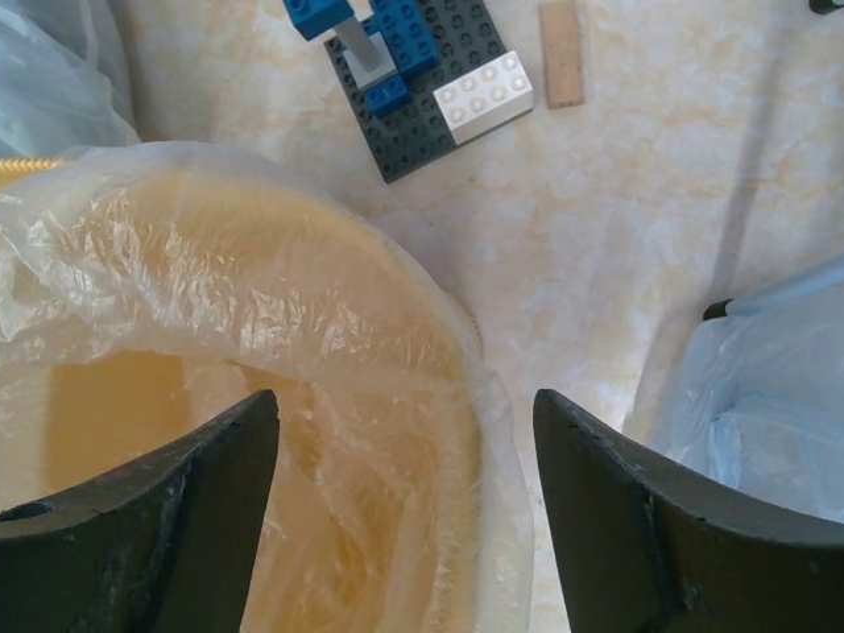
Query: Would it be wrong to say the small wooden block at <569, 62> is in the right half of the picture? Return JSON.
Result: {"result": "no"}
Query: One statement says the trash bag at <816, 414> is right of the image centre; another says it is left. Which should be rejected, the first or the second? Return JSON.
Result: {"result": "the second"}
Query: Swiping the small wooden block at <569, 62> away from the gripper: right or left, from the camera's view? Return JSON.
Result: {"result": "right"}
